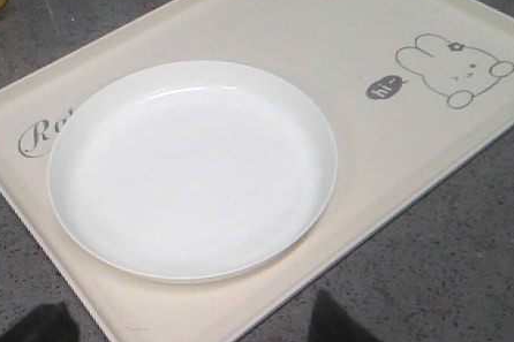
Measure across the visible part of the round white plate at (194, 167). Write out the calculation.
True size ≈ 18.2 cm
Edges: (48, 171), (335, 171)
Size in pixels = 335 − 48 = 287 px
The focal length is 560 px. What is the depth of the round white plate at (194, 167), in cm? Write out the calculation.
Depth = focal length × true size / size in pixels = 560 × 18.2 / 287 = 35.5 cm
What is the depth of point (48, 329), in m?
0.105
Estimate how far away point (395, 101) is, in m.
0.403
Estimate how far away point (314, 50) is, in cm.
44.5
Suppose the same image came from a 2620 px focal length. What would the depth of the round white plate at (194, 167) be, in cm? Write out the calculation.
Depth = focal length × true size / size in pixels = 2620 × 18.2 / 287 = 166.1 cm
